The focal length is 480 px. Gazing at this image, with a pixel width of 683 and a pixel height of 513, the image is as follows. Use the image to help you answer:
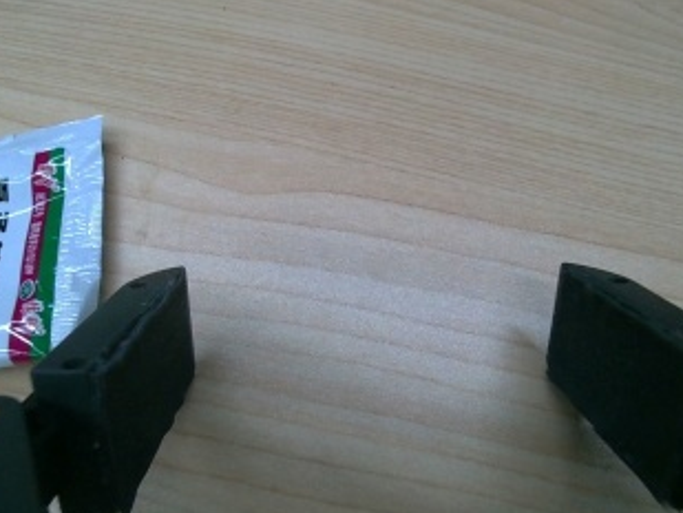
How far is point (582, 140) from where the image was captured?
0.136 meters

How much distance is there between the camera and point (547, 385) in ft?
0.334

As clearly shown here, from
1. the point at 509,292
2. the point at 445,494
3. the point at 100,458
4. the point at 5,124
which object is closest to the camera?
the point at 100,458

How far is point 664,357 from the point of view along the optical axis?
0.206ft

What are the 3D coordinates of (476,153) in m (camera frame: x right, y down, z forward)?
(0.037, -0.028, 0.133)

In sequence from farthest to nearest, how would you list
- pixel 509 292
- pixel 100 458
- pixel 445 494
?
pixel 509 292 → pixel 445 494 → pixel 100 458

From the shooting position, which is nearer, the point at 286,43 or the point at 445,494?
the point at 445,494

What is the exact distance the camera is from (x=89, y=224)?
111mm

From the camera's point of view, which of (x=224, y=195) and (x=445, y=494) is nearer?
(x=445, y=494)

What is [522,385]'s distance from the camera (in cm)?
10.2

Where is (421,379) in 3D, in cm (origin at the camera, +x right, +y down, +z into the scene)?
(1.7, 2.6, 10.2)

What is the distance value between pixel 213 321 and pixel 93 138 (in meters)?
0.060

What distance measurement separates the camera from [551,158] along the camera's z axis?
13.2 cm

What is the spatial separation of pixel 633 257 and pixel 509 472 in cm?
6.1

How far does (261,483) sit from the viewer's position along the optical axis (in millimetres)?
91

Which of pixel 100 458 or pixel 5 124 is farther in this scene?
pixel 5 124

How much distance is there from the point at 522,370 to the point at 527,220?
3.9 centimetres

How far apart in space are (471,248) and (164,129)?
9.0 centimetres

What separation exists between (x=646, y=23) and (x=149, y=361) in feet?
0.606

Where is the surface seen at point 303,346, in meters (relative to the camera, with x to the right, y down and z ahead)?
(-0.008, 0.020, 0.105)

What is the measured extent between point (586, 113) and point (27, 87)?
167 mm

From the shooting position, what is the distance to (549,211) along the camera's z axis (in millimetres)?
124

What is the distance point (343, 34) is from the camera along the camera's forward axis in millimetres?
156
